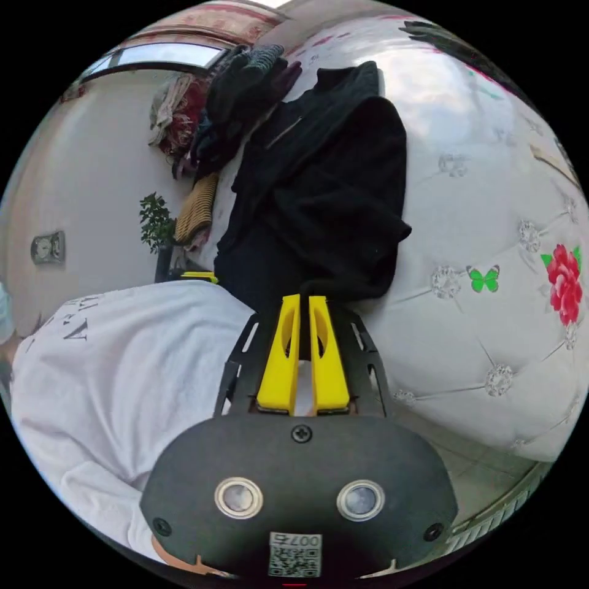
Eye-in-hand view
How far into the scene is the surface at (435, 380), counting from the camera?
17.3 cm
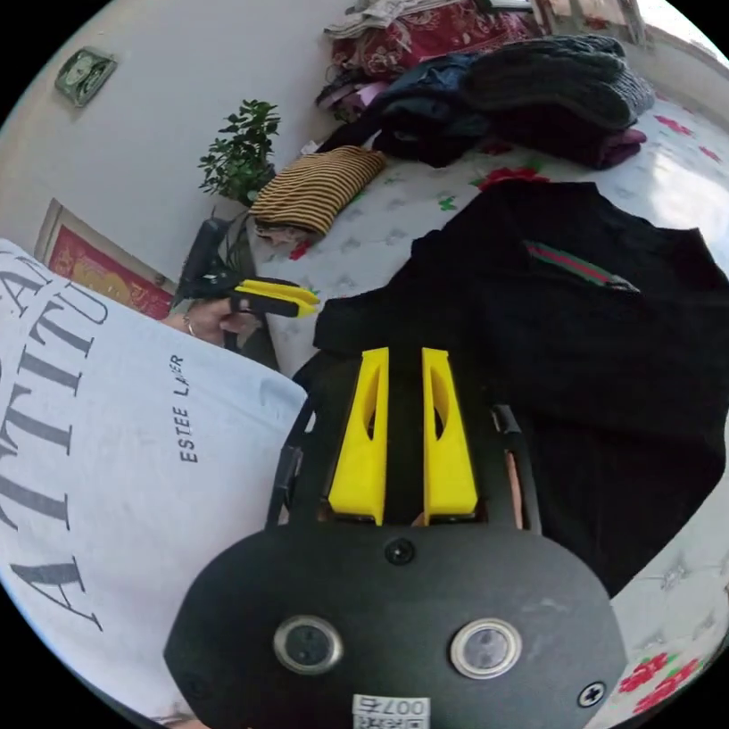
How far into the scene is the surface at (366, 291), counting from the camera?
61.3 cm
